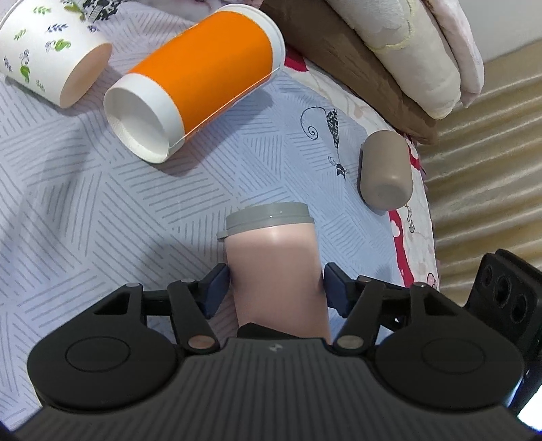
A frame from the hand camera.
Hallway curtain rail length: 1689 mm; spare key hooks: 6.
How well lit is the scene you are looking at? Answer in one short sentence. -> It is evenly lit with soft light, and the objects are clear to see.
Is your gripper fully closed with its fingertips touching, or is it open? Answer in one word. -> Open
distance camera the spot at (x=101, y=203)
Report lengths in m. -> 0.130
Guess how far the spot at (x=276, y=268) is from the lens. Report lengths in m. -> 0.133
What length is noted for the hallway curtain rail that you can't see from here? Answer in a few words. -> 1689 mm
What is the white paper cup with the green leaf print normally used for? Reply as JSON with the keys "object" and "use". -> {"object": "paper cup", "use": "holding drinks"}
